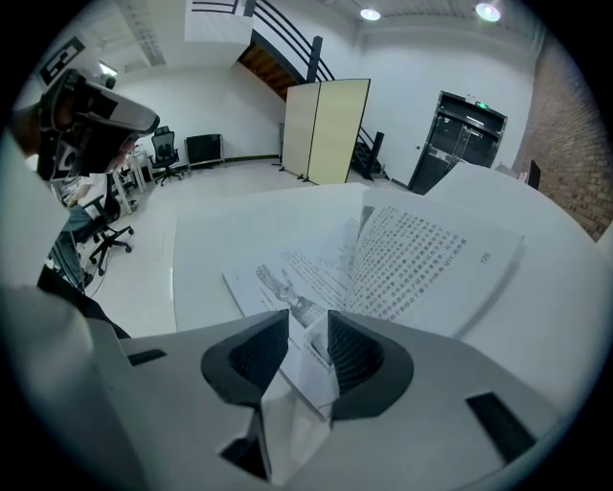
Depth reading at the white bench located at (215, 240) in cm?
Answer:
21.1
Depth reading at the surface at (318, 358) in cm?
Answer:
11.3
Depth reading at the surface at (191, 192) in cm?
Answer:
197.8
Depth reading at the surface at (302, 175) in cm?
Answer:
280.9
